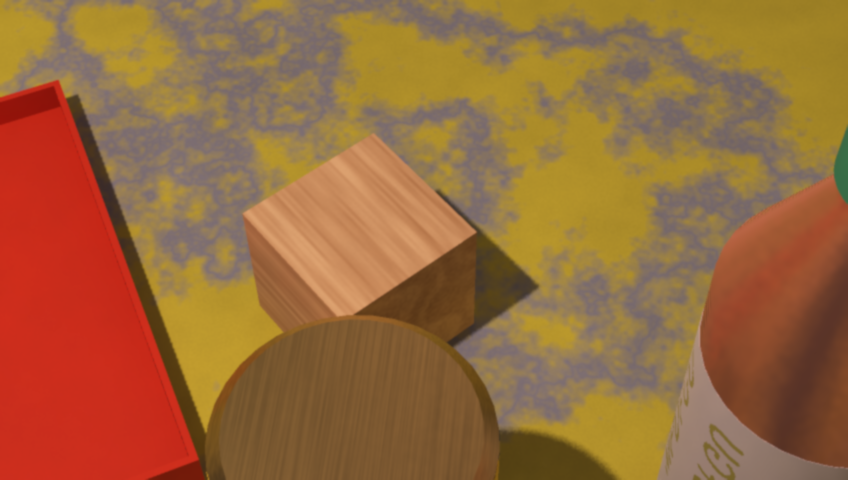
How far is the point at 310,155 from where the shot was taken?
1.793 feet

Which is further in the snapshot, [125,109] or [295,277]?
[125,109]

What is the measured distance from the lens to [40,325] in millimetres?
498

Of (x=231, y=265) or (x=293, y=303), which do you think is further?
(x=231, y=265)

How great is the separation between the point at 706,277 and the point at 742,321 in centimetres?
18.6

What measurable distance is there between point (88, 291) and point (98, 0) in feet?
0.50

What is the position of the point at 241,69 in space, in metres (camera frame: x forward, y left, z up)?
(0.574, 0.074, 0.069)

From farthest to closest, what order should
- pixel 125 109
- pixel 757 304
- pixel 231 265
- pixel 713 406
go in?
pixel 125 109, pixel 231 265, pixel 713 406, pixel 757 304

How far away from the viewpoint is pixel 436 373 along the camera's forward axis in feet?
1.18

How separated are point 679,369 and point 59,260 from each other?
226 millimetres

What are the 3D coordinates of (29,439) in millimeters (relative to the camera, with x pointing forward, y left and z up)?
(471, 132, -67)

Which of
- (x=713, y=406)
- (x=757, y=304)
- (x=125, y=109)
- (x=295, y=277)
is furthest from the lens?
(x=125, y=109)

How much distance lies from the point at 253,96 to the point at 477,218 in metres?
0.11

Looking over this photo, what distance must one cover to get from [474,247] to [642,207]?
95 mm

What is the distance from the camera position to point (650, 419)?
0.48m

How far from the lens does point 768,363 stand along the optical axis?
12.66 inches

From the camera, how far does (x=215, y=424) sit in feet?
1.16

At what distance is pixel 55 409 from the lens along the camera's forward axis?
47.8cm

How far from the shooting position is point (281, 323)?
1.623ft

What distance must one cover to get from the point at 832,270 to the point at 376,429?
0.386 feet

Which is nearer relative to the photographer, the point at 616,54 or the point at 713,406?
the point at 713,406

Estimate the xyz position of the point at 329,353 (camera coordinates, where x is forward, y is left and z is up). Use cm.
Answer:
(36.5, 2.4, -2.9)

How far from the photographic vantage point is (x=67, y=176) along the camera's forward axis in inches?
21.17
